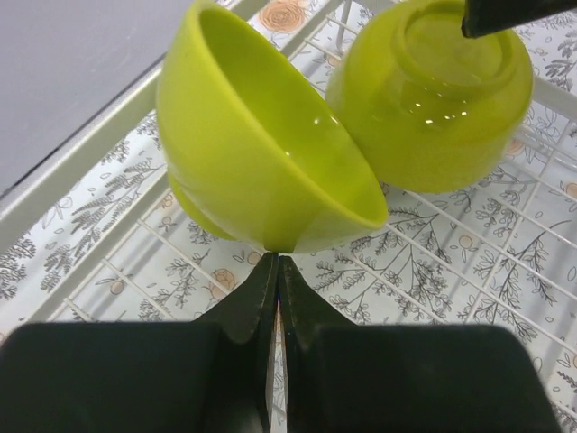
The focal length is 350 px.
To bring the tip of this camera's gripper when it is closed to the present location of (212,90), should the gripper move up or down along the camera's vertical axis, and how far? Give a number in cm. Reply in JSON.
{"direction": "up", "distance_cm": 5.5}

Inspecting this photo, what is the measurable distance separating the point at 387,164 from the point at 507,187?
0.12 meters

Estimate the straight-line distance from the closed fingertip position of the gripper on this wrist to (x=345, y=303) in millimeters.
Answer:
89

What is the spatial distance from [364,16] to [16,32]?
0.852 feet

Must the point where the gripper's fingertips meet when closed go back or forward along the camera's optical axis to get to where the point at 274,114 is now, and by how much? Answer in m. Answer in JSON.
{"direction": "forward", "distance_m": 0.036}

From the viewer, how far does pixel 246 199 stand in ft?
0.36

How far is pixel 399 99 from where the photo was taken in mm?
166

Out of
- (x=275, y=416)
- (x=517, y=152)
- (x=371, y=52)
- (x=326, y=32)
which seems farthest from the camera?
(x=326, y=32)

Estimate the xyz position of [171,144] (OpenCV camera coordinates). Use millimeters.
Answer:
(-36, -25, 116)

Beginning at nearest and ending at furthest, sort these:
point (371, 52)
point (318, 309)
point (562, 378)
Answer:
point (318, 309) < point (371, 52) < point (562, 378)

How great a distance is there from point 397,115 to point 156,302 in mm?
173

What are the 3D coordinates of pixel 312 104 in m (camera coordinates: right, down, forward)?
(0.017, -0.062, 0.189)

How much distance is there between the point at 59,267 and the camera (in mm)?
225

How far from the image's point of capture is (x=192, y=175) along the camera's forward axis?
0.12 m

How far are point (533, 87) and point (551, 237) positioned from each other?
0.12m

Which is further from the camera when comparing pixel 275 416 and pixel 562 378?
pixel 562 378

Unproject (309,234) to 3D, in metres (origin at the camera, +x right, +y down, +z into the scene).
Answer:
(0.010, 0.005, 0.120)

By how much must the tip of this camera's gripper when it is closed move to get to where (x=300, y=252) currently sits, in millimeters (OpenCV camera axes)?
(9, -6, -14)

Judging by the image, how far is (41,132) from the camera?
258 mm

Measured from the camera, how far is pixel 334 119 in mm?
190

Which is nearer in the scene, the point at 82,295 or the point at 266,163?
the point at 266,163

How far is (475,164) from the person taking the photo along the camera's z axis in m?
0.18

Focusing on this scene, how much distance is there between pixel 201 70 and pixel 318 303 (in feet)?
0.24

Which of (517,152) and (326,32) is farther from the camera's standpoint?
(326,32)

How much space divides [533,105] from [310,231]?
0.864 ft

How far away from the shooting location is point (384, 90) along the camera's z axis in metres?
0.17

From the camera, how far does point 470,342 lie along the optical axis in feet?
0.11
